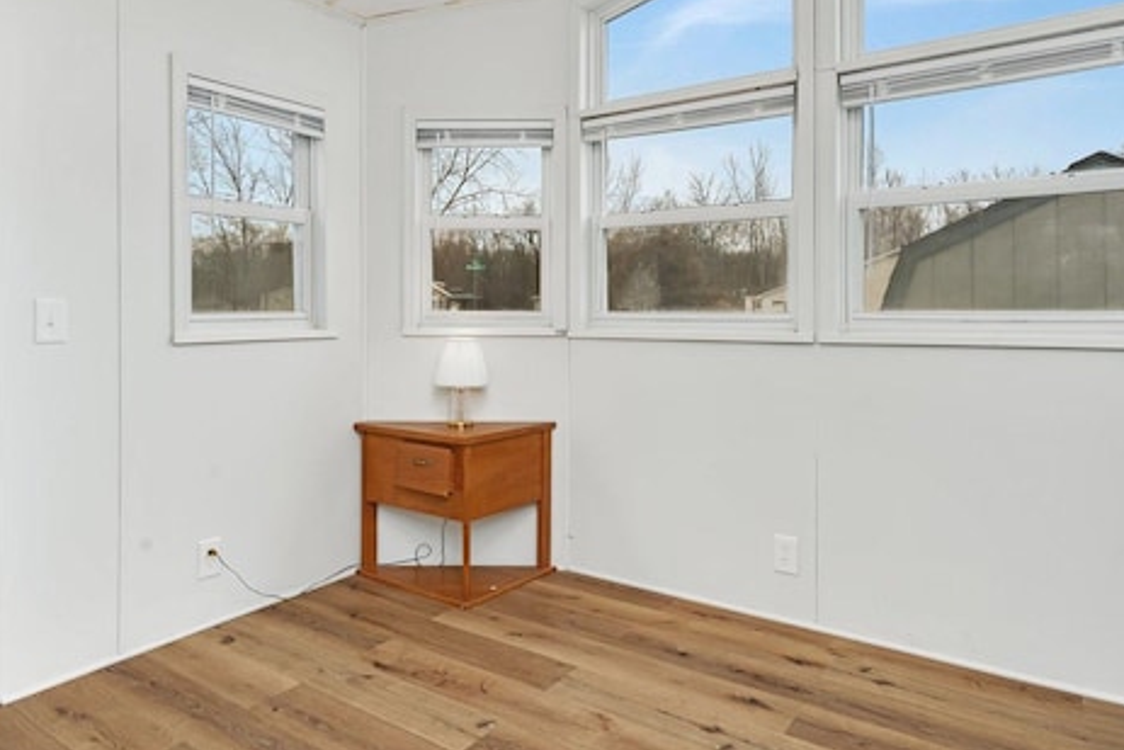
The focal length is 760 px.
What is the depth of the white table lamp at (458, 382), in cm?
309.2
